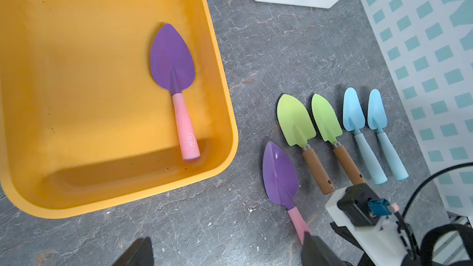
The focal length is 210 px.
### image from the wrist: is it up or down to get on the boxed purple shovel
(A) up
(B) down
A

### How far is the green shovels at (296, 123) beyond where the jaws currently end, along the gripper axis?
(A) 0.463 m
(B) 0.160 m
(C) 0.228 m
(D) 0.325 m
D

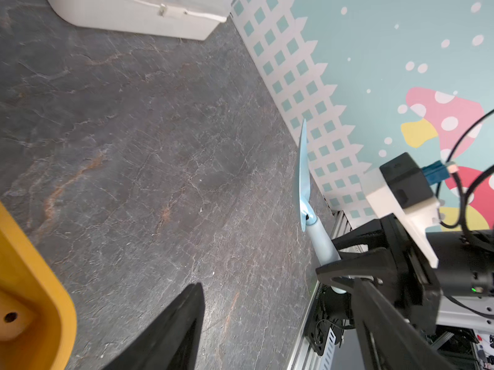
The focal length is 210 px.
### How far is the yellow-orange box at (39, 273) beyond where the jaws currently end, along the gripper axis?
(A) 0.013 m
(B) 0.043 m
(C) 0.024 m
B

